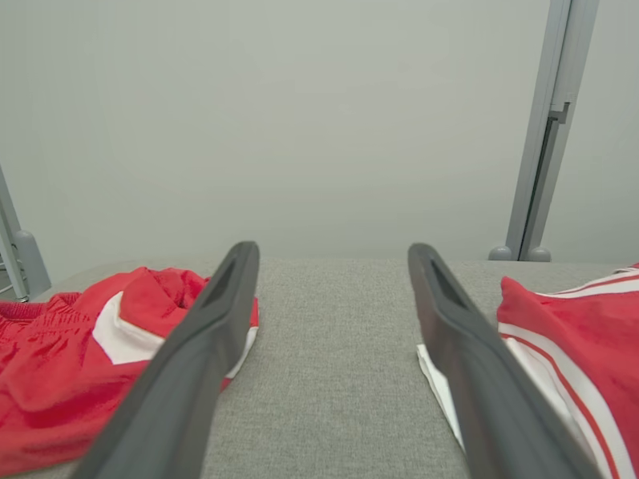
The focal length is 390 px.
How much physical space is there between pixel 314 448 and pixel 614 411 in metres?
0.158

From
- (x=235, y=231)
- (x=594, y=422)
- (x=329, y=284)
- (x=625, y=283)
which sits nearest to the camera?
(x=594, y=422)

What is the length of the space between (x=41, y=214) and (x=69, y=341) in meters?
0.666

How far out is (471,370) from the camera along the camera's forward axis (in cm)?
6.8

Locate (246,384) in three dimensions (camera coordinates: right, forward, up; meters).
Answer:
(-0.049, 0.273, -0.099)

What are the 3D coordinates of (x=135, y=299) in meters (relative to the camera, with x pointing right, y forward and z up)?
(-0.124, 0.275, -0.041)

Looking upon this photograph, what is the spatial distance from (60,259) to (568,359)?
940 millimetres

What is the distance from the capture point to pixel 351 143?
664 millimetres

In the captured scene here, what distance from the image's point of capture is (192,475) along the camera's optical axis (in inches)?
2.58

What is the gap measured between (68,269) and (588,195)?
1033 mm

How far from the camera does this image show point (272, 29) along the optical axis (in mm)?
602

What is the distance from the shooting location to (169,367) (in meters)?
0.070

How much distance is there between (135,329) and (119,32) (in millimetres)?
576

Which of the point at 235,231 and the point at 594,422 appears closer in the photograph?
the point at 594,422

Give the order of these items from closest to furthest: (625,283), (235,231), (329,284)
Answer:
1. (625,283)
2. (329,284)
3. (235,231)

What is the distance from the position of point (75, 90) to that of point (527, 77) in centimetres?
75.1

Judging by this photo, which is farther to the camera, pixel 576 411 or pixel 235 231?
pixel 235 231

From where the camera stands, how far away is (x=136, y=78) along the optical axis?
0.663 meters

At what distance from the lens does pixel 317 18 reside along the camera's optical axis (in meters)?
0.587

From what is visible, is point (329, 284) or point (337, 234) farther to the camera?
point (337, 234)

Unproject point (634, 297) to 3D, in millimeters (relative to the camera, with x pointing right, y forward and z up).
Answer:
(208, 242, -39)

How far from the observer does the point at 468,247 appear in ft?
2.359

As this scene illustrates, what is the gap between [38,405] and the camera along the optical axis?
231 millimetres
